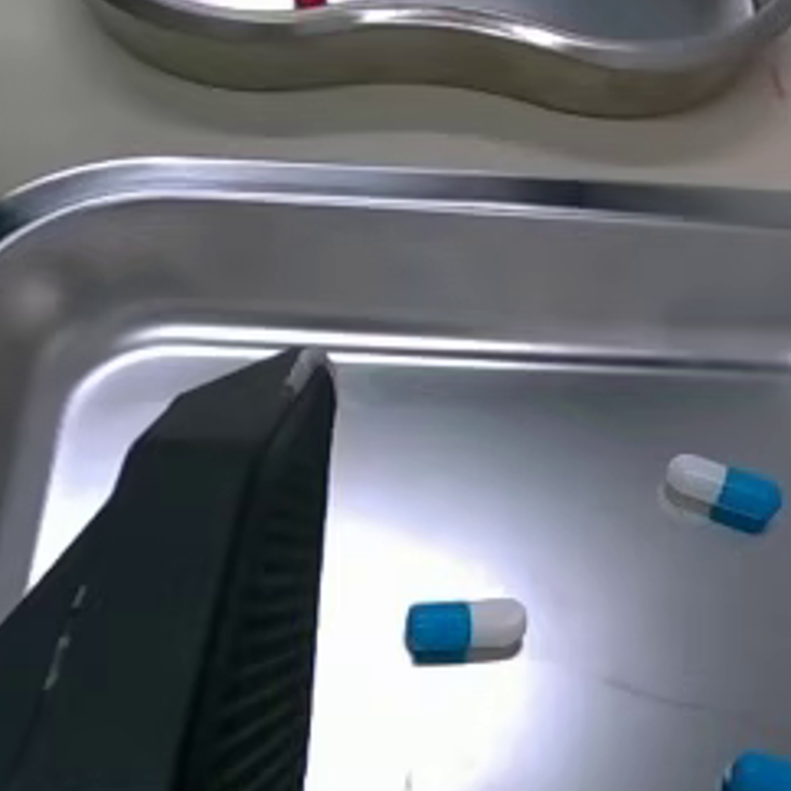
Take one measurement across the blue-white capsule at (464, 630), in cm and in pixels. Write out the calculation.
Real size ≈ 2.0 cm
Opposite edges: (406, 634), (523, 627)
Size in the image = sqrt((523 - 406)^2 + (634 - 627)^2) = 117 px
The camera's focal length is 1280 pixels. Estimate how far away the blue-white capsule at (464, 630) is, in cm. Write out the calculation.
Depth = focal length * real size / size in the image = 1280 * 2.0 / 117 = 21.9 cm
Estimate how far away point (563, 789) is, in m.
0.197
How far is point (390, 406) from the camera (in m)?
0.236
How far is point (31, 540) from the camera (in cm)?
21.2
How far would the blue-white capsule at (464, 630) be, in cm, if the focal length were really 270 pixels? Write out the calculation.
Depth = focal length * real size / size in the image = 270 * 2.0 / 117 = 4.6 cm
